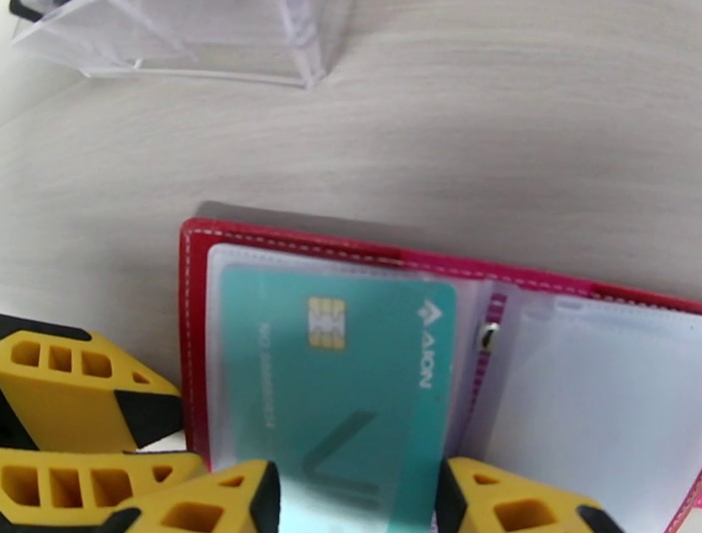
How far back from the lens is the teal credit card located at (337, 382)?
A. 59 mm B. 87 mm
B.
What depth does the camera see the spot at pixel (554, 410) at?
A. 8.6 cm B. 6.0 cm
A.
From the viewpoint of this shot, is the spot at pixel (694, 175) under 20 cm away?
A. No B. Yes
B.
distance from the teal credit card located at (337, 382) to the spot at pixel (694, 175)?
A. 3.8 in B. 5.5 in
A.
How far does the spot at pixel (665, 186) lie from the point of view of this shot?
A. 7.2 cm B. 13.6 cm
A.
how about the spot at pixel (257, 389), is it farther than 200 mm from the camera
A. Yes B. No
B.
